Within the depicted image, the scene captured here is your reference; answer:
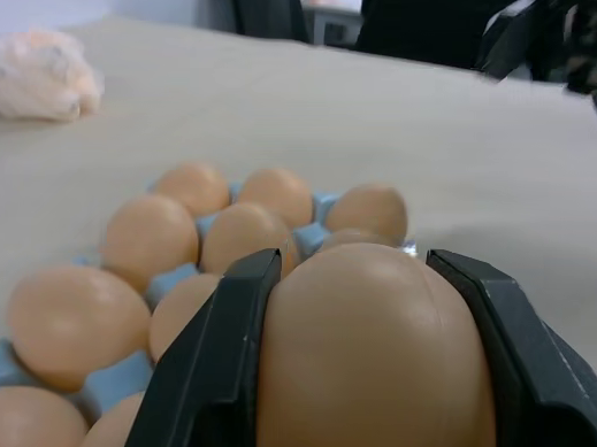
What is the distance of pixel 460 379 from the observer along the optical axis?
62 millimetres

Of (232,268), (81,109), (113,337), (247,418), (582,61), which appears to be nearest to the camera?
(247,418)

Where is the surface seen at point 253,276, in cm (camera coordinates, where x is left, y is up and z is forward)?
(0.8, -0.9, 8.0)

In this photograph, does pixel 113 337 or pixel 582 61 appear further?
pixel 582 61

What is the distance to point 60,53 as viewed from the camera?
1.317ft

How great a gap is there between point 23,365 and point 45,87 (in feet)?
1.046

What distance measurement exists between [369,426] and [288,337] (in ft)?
0.058

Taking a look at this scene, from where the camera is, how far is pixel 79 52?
0.426 m

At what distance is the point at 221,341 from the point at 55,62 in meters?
0.413

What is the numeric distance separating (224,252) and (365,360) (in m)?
0.144

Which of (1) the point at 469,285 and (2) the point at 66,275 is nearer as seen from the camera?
(1) the point at 469,285

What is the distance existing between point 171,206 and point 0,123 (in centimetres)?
30.7

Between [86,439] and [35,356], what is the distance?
0.048 meters

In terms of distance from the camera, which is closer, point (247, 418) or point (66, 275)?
point (247, 418)

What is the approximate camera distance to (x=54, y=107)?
0.407m

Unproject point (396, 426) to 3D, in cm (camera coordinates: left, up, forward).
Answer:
(-1.3, -2.8, 6.0)

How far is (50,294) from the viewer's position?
0.163m

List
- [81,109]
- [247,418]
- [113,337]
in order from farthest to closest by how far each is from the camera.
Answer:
[81,109], [113,337], [247,418]

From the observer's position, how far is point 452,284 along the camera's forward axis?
83mm

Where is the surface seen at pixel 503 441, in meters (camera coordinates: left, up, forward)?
(-0.028, -0.030, 0.060)

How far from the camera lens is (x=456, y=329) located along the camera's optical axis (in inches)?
2.62

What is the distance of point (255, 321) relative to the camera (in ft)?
0.229

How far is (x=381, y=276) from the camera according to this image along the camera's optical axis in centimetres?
7.2
